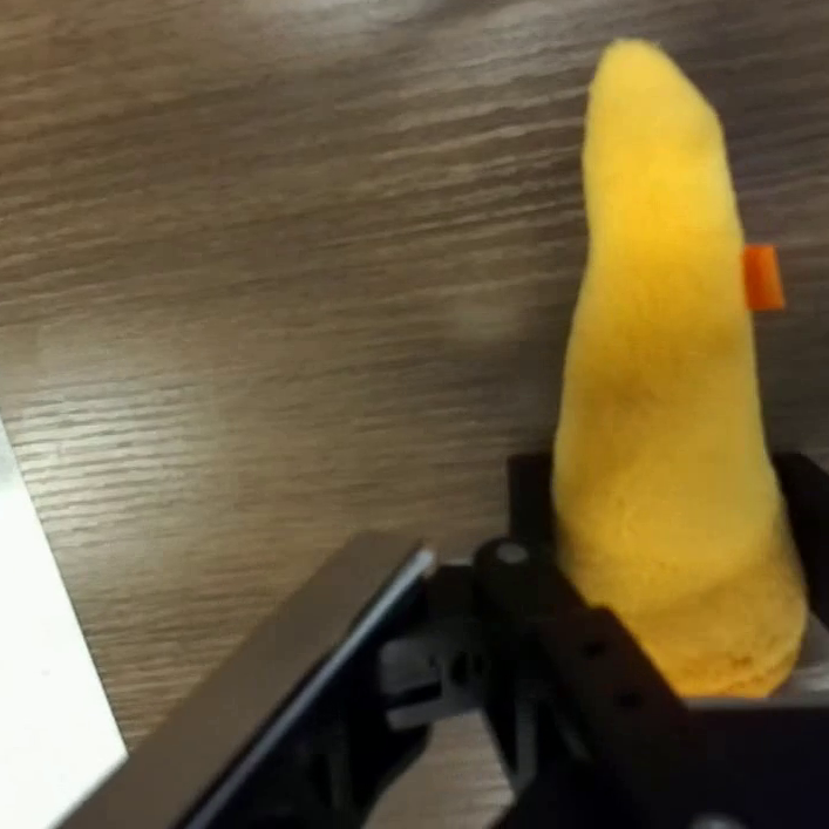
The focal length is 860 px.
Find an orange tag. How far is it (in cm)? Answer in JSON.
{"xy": [763, 278], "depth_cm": 15.2}
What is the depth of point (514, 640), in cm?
10.4
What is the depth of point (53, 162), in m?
0.173
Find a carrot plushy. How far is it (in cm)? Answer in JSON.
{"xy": [661, 337], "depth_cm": 14.0}
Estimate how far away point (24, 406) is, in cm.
19.2
